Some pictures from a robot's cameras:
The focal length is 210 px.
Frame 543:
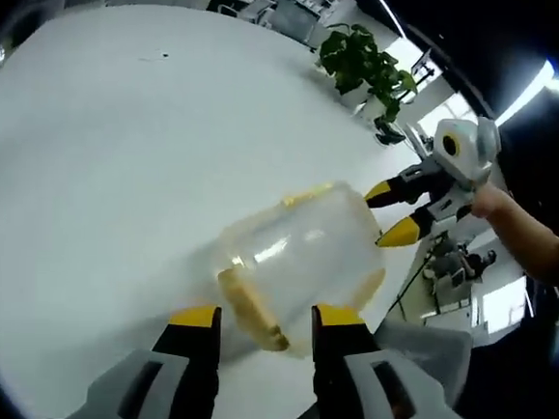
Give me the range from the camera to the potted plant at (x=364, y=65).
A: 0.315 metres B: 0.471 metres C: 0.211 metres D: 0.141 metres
B: 0.471 metres
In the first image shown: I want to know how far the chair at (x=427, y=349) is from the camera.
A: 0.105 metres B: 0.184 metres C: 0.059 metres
B: 0.184 metres
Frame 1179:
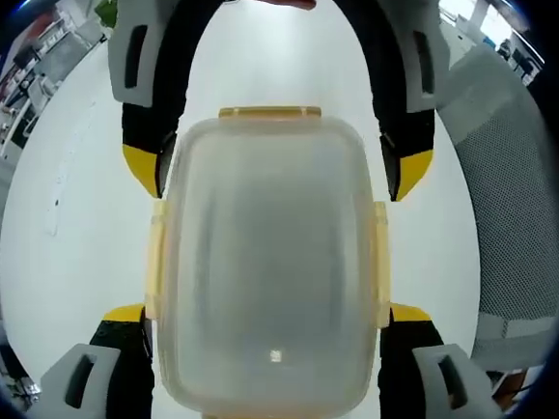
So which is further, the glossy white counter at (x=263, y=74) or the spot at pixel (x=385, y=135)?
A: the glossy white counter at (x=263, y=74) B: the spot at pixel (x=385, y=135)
A: the glossy white counter at (x=263, y=74)
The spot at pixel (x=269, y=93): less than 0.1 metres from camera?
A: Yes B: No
B: No
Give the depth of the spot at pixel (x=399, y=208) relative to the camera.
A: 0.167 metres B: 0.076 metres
A: 0.167 metres
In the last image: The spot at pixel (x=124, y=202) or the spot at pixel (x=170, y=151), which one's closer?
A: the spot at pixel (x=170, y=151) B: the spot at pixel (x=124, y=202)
A: the spot at pixel (x=170, y=151)
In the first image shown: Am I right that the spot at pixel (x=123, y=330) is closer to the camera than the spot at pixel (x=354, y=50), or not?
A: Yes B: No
A: Yes
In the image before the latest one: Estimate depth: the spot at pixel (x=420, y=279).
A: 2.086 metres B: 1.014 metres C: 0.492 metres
A: 2.086 metres
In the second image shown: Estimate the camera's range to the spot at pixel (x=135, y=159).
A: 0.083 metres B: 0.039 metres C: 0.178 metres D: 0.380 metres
A: 0.083 metres
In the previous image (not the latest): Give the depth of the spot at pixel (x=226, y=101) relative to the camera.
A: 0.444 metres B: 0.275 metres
B: 0.275 metres
